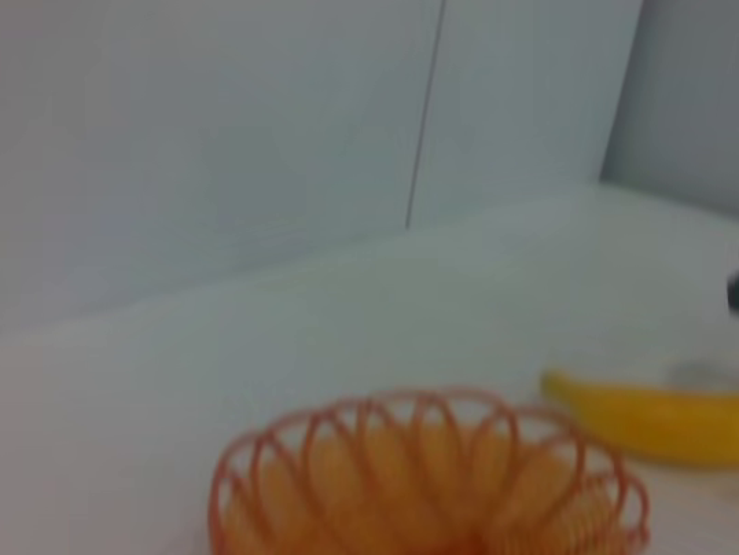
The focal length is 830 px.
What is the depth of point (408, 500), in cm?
34.2
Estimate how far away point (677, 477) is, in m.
0.410
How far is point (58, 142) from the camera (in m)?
0.455
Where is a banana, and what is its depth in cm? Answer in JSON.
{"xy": [662, 425], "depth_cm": 41.4}
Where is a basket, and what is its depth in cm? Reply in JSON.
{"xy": [415, 514], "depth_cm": 33.8}
